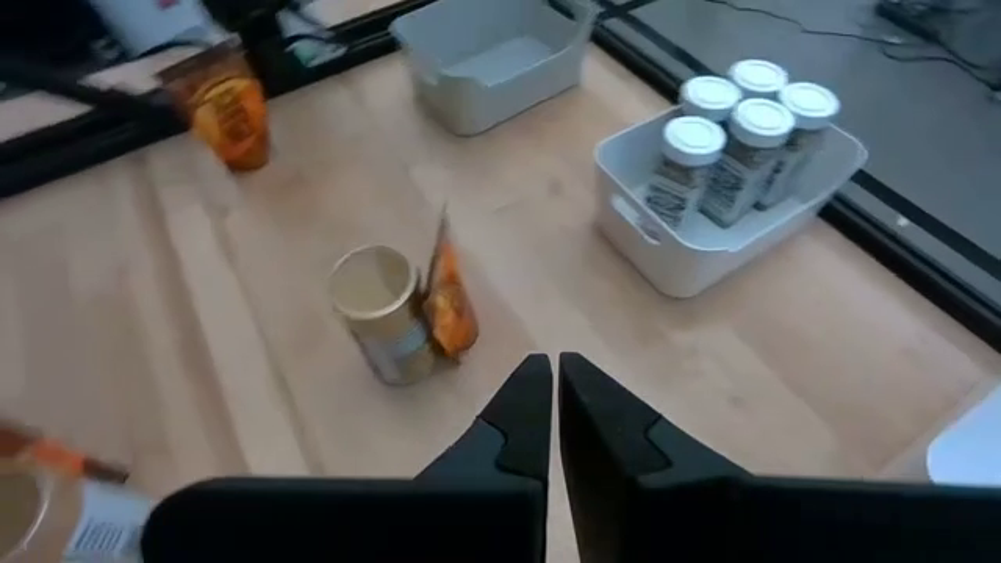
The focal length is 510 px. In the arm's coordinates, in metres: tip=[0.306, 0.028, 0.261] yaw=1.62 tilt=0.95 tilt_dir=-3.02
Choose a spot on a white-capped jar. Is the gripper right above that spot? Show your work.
White-capped jar: at (762, 122)
Going straight down, the gripper lands at: (563, 539)
Gap right in the picture ~ 0.173 m
Gap up in the picture ~ 0.276 m
Picture right, in the arm's axes = (cos(yaw), sin(yaw)) = (cos(1.62), sin(1.62)) = (-0.049, 0.999)
Picture up, in the arm's axes = (-sin(yaw), cos(yaw)) = (-0.999, -0.049)
Move = gap right * picture right + gap up * picture up = 0.173 * (-0.049, 0.999) + 0.276 * (-0.999, -0.049) = (-0.284, 0.159) m
Goal = tip + move = (0.306, 0.028) + (-0.284, 0.159) = (0.022, 0.187) m
Length of the move = sqrt((-0.284)**2 + 0.159**2) = 0.325 m
Lined up (within 0.02 m)? 0.325 >= 0.02, so no
